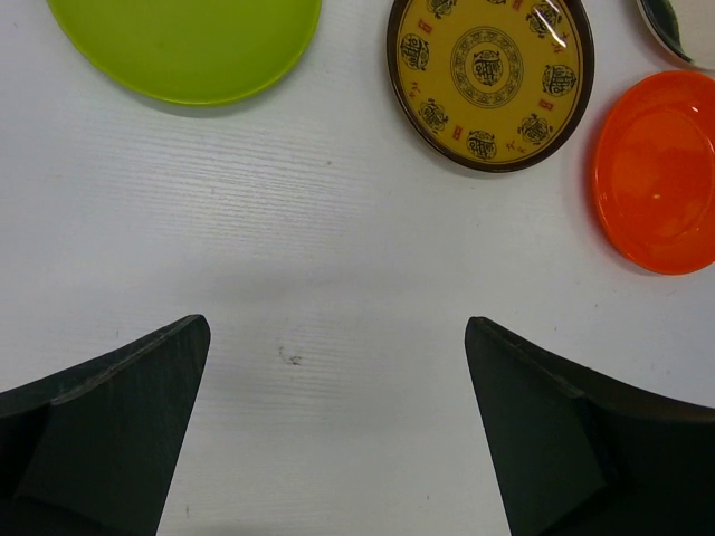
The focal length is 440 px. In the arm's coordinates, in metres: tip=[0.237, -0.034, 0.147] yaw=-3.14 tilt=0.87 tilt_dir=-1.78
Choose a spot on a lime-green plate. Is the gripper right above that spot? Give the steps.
Lime-green plate: at (186, 44)
Where the gripper would land: (293, 293)
Gap right in the picture: about -0.064 m
Gap up in the picture: about 0.149 m
Picture right, in the arm's axes = (cos(yaw), sin(yaw)) = (cos(-3.14), sin(-3.14)) = (-1.000, -0.002)
Picture up, in the arm's axes = (-sin(yaw), cos(yaw)) = (0.002, -1.000)
Move = gap right * picture right + gap up * picture up = -0.064 * (-1.000, -0.002) + 0.149 * (0.002, -1.000) = (0.064, -0.149) m
Target = tip + move = (0.237, -0.034) + (0.064, -0.149) = (0.301, -0.183) m
Distance to move = sqrt(0.064^2 + (-0.149)^2) = 0.162 m
Lined up (within 0.02 m)? 0.162 >= 0.02, so no
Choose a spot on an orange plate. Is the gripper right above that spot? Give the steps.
Orange plate: at (659, 173)
Where the gripper would land: (293, 293)
Gap right in the picture: about 0.279 m
Gap up in the picture: about 0.090 m
Picture right, in the arm's axes = (cos(yaw), sin(yaw)) = (cos(-3.14), sin(-3.14)) = (-1.000, -0.002)
Picture up, in the arm's axes = (-sin(yaw), cos(yaw)) = (0.002, -1.000)
Move = gap right * picture right + gap up * picture up = 0.279 * (-1.000, -0.002) + 0.090 * (0.002, -1.000) = (-0.279, -0.091) m
Target = tip + move = (0.237, -0.034) + (-0.279, -0.091) = (-0.042, -0.125) m
Distance to move = sqrt((-0.279)^2 + (-0.091)^2) = 0.293 m
Lined up (within 0.02 m)? 0.293 >= 0.02, so no
